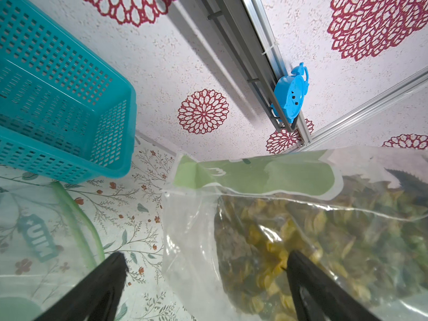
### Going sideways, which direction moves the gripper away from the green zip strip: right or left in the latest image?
right

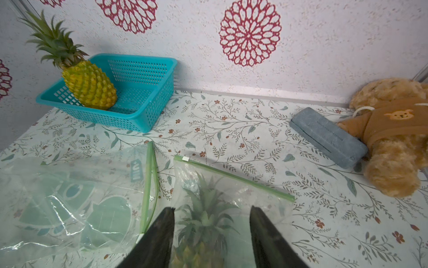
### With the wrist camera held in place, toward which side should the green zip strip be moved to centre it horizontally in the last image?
left

